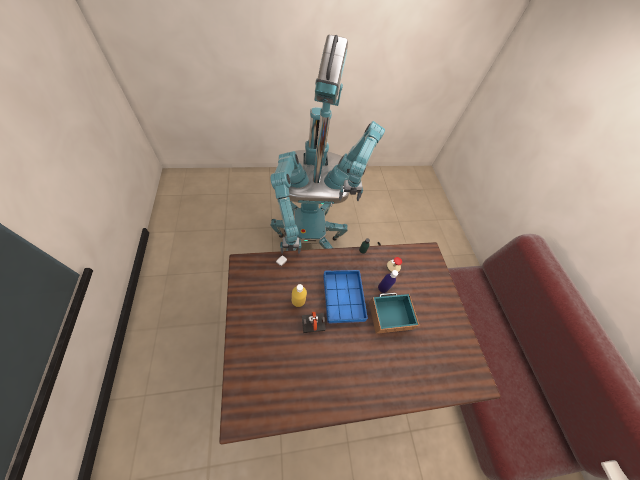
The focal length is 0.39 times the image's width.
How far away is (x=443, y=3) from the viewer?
6.506 ft

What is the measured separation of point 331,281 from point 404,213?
1.678 meters

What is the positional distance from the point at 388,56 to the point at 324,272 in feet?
6.356

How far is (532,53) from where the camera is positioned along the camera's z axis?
204.5 centimetres

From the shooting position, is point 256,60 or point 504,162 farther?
point 504,162

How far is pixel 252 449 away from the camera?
1737 millimetres

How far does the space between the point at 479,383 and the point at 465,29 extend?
8.464ft

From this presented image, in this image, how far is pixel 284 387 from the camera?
4.257 ft

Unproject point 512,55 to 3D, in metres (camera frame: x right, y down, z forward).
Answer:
(1.595, -1.528, 2.213)

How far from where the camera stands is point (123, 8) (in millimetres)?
1781

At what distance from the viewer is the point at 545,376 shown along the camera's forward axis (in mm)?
1777

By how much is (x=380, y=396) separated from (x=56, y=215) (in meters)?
1.985

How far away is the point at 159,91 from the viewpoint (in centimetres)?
225.1

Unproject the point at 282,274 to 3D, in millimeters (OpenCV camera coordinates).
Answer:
(-226, 208, 1610)

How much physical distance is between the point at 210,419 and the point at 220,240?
1421 mm

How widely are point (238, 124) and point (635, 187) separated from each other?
2.912m

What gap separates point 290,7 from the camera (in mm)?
1889

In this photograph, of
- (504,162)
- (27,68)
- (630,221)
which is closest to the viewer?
(27,68)

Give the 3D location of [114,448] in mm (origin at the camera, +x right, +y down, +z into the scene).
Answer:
(-1284, 1303, 1669)

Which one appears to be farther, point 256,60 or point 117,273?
point 256,60

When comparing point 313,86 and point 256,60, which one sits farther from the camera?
point 313,86

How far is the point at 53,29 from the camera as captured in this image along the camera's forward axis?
1.527 m

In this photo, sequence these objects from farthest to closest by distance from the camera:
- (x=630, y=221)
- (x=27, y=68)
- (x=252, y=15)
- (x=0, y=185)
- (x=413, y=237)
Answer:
1. (x=413, y=237)
2. (x=252, y=15)
3. (x=630, y=221)
4. (x=27, y=68)
5. (x=0, y=185)
